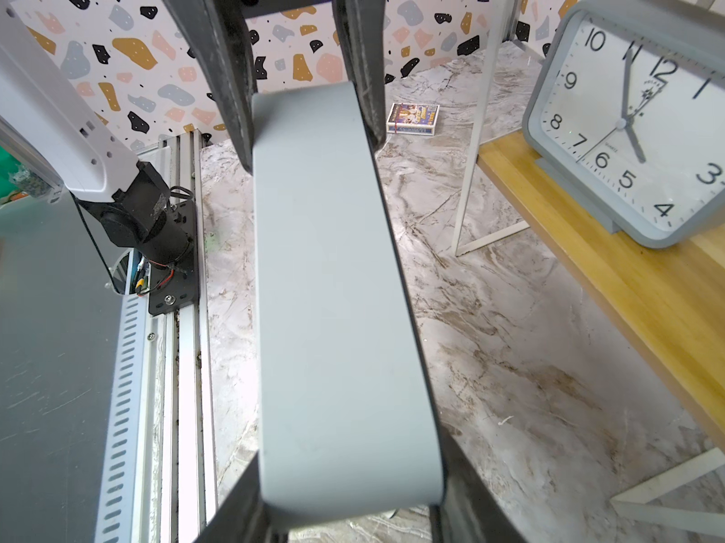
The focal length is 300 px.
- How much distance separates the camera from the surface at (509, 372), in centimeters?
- About 34.1 cm
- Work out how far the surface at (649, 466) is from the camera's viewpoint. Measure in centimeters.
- About 28.5 cm
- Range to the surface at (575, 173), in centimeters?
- About 24.6 cm
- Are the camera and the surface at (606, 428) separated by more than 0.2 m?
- Yes
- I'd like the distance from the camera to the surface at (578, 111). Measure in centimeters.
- About 23.7 cm
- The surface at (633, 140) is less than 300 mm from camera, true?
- Yes
